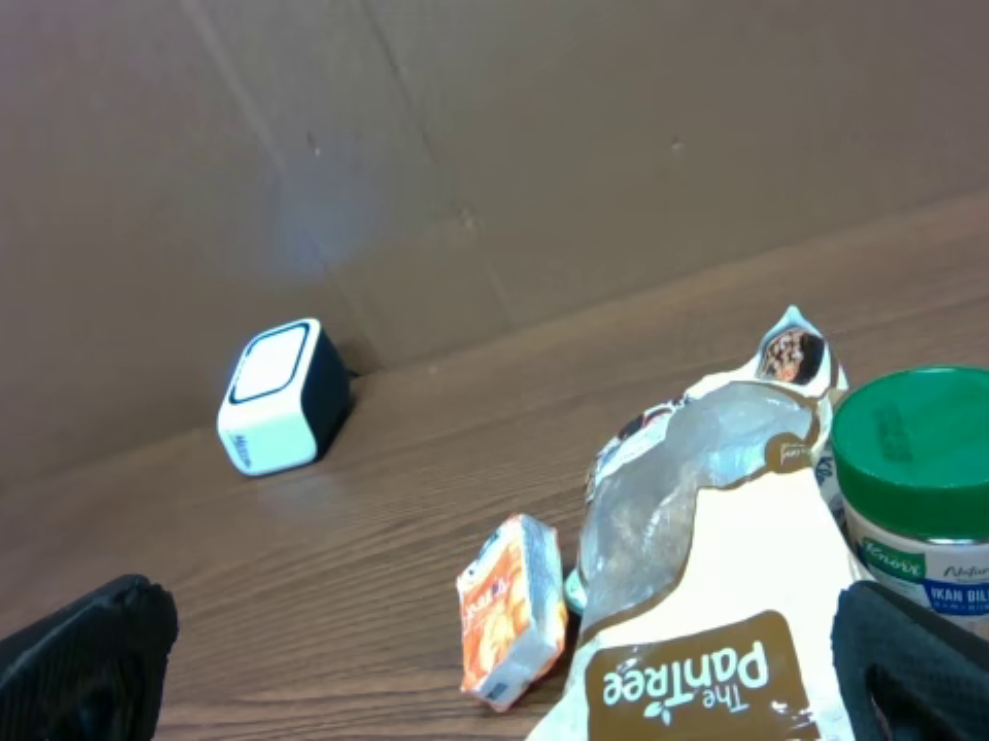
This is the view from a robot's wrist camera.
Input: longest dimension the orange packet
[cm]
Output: 8.0cm, roughly.
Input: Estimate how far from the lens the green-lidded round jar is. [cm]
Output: That's 22.1cm.
